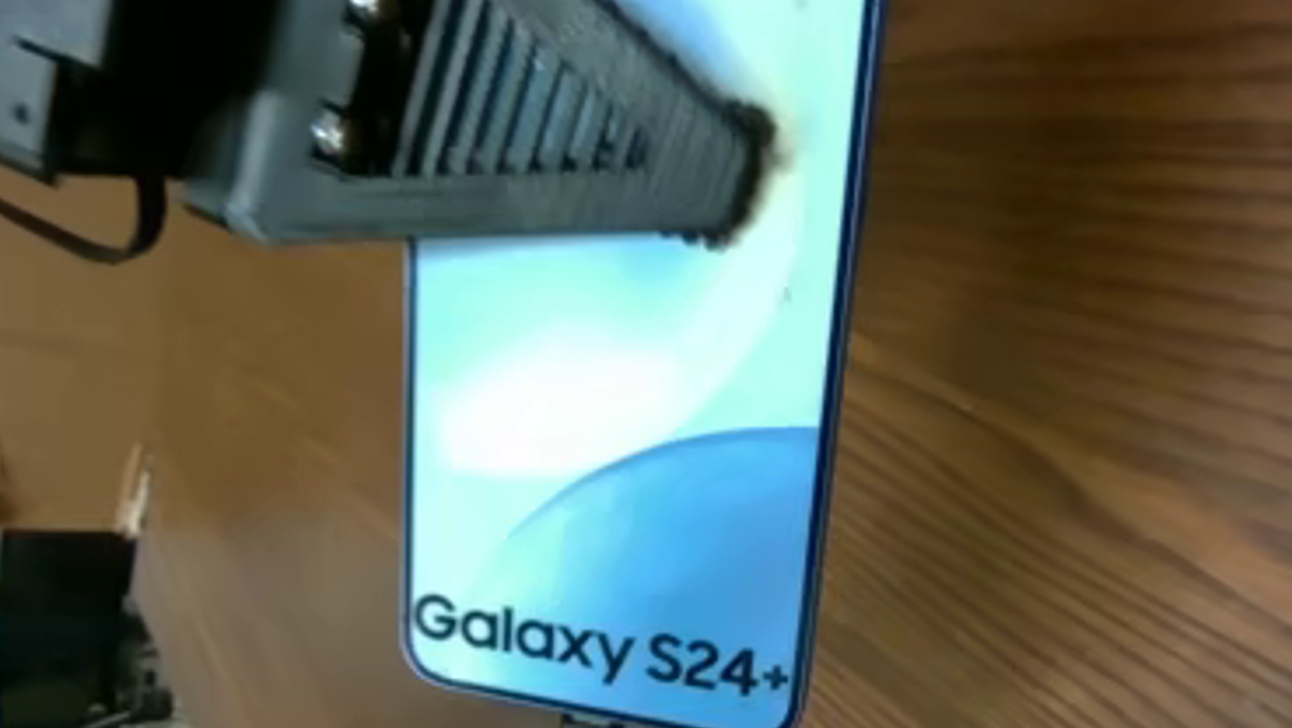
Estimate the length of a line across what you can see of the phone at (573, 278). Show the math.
Actual span ≈ 7.4 cm
Edges: (410, 260), (845, 308)
Apparent span = √((845 - 410)² + (308 - 260)²) = 438 px
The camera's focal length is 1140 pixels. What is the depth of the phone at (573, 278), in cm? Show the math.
Depth = focal length × actual span / apparent span = 1140 × 7.4 / 438 = 19.3 cm
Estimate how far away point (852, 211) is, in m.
0.168
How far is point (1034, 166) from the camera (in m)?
0.269
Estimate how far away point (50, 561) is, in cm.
347.1
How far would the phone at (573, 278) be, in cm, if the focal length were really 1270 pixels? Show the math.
Depth = focal length × actual span / apparent span = 1270 × 7.4 / 438 = 21.5 cm
